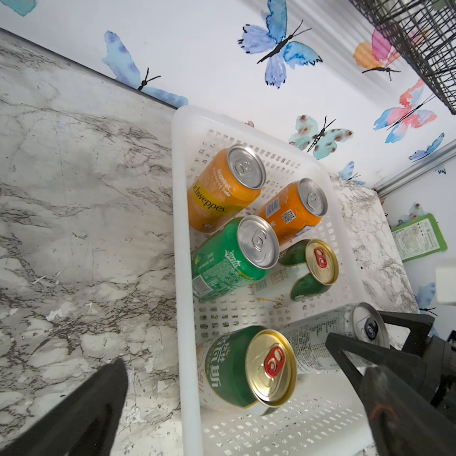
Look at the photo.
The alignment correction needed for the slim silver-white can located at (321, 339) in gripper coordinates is 75 millimeters right and 109 millimeters down.
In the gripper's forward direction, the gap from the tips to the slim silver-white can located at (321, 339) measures 114 millimeters.
